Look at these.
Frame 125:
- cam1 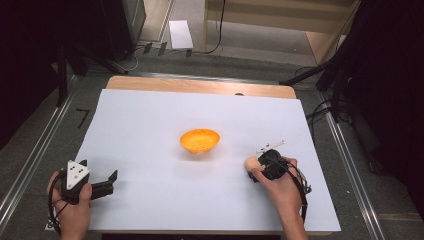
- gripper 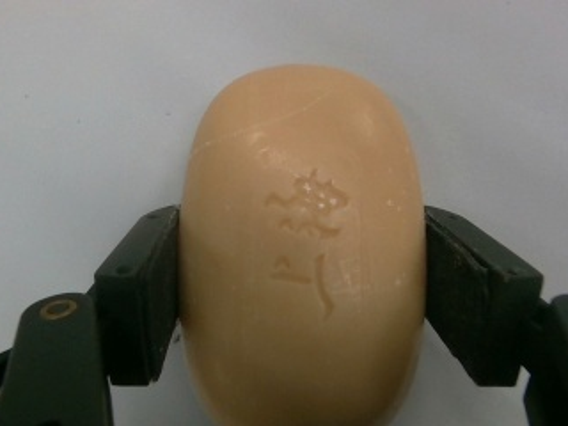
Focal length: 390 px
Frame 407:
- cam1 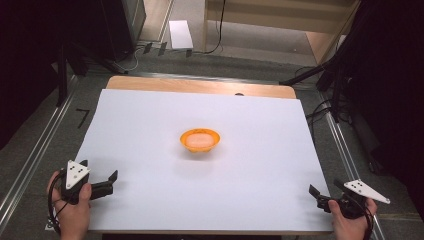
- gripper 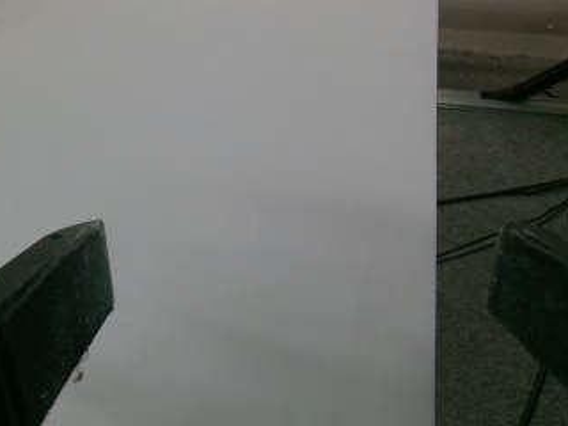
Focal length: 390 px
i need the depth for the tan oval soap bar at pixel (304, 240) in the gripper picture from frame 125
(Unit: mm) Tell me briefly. The depth is 71 millimeters.
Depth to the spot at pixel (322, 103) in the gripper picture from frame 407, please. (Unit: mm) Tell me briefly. 191 millimeters or so.
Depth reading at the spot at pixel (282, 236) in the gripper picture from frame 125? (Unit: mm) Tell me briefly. 71 millimeters, roughly.
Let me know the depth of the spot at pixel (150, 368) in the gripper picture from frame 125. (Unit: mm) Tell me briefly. Approximately 67 millimeters.
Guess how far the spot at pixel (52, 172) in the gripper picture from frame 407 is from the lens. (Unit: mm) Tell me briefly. Roughly 177 millimeters.
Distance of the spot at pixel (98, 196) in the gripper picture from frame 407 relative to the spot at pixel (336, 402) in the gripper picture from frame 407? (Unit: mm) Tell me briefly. 127 millimeters or so.
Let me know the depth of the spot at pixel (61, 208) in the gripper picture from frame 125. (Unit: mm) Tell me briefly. Somewhere near 105 millimeters.
